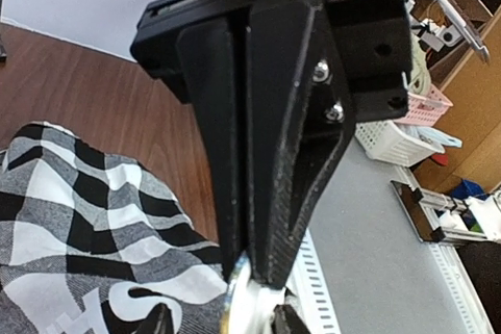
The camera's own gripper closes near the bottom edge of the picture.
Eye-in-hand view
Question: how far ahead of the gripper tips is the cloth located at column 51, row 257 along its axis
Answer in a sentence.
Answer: The gripper's remaining advance to be level with the cloth located at column 51, row 257 is 11.0 centimeters.

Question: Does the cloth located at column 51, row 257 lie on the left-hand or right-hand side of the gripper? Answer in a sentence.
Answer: From the hand's current position, the cloth located at column 51, row 257 is to the left.

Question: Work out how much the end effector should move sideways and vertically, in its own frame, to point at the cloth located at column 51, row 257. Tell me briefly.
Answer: Shift 12.7 centimeters left and 8.9 centimeters down.

